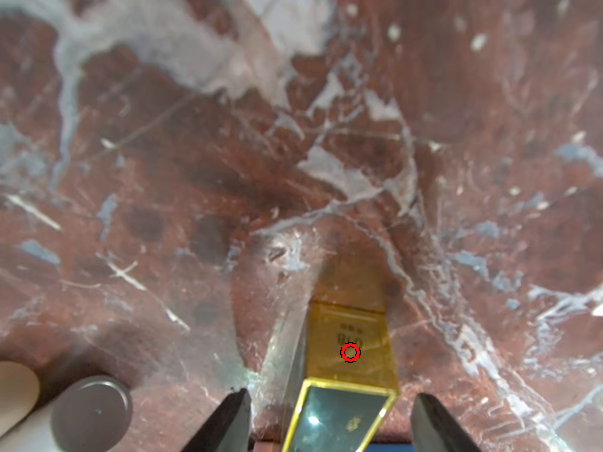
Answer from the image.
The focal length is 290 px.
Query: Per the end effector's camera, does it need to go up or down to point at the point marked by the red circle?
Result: up
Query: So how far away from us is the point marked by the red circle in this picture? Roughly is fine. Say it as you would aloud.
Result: seven centimetres
